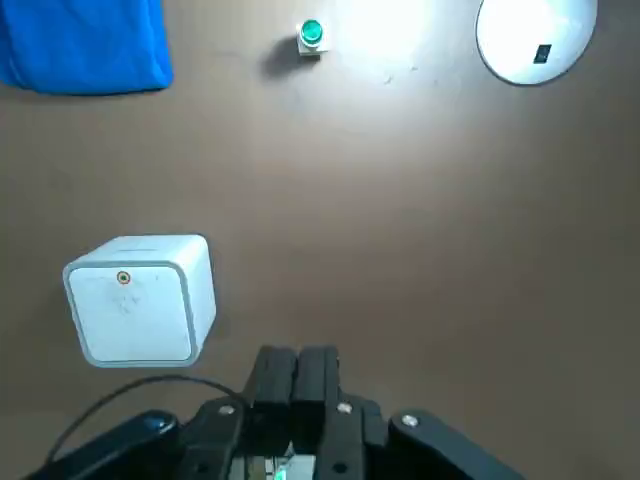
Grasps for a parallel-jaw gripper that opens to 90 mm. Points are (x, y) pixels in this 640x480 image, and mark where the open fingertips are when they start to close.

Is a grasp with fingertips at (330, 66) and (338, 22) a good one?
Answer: No

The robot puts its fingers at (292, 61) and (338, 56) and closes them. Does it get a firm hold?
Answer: No

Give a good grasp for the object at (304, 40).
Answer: [[289, 42], [335, 34]]

